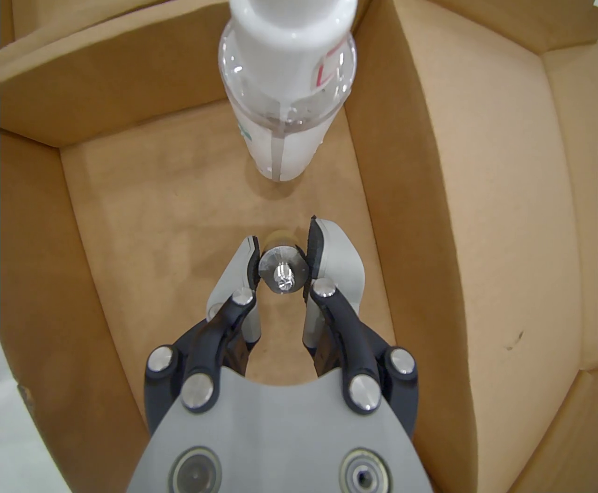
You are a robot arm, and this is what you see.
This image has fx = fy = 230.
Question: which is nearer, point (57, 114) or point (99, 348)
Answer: Point (57, 114)

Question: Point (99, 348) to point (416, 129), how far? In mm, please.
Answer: 232 millimetres

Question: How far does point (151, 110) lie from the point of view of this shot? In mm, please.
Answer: 142 millimetres

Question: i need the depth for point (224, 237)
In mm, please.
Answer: 160 millimetres

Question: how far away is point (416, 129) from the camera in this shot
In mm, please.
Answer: 100 millimetres

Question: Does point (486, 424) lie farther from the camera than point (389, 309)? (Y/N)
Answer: N

